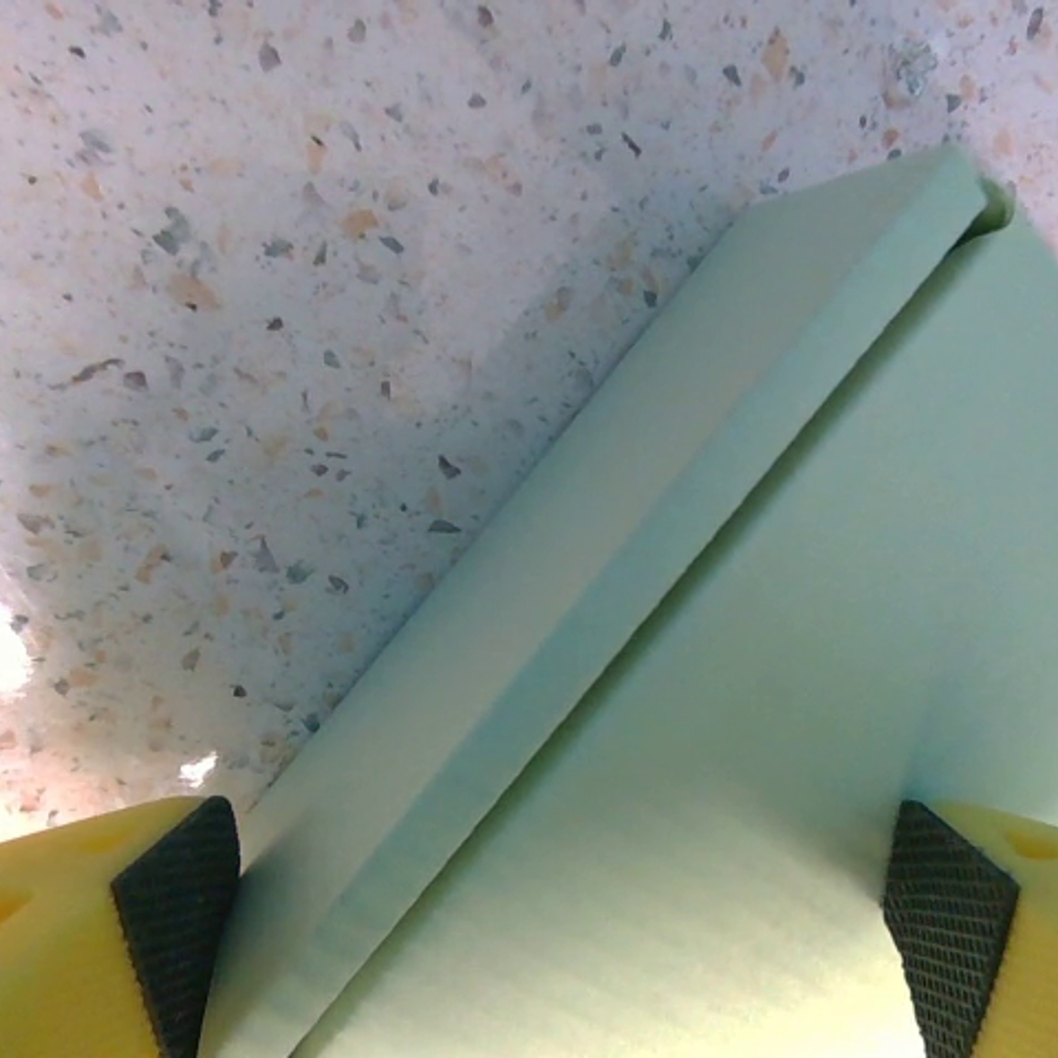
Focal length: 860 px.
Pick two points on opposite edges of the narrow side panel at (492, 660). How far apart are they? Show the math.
Physical span ≈ 10.5 cm
Edges: (209, 1005), (904, 159)
Span in pixels = √((904 − 209)² + (1005 − 159)²) = 1095 px
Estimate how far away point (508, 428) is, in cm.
10.6
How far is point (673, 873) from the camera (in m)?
0.08
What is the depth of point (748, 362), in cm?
7.7
